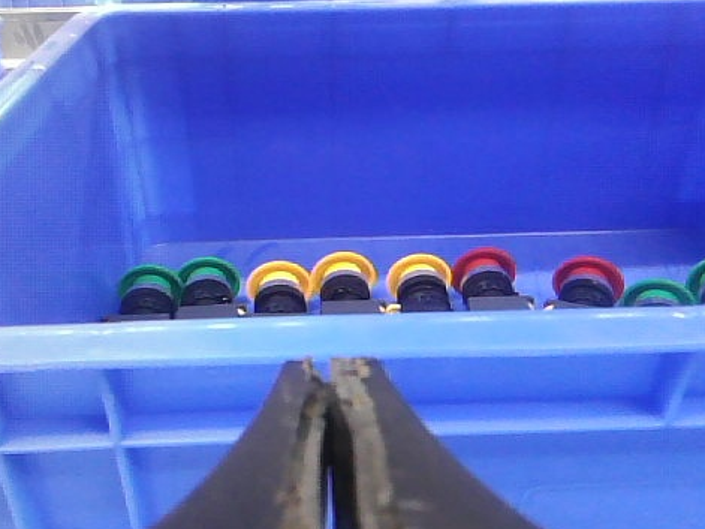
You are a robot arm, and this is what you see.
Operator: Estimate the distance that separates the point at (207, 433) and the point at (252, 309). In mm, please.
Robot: 266 millimetres
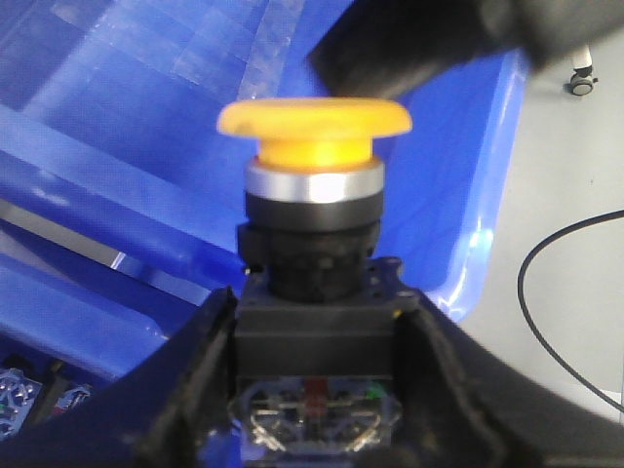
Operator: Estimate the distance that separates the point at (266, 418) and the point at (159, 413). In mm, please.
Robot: 46 millimetres
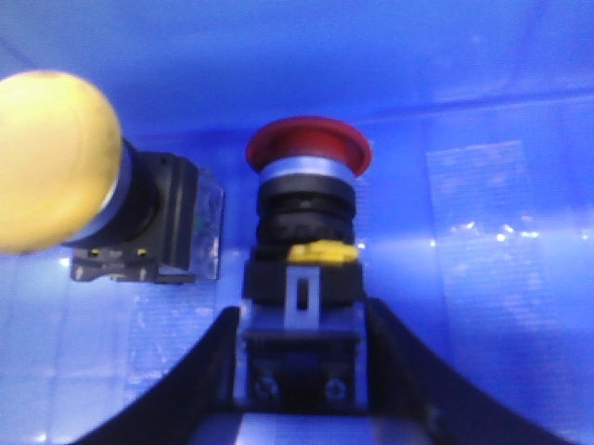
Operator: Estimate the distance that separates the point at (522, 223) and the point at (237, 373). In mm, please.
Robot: 100 millimetres
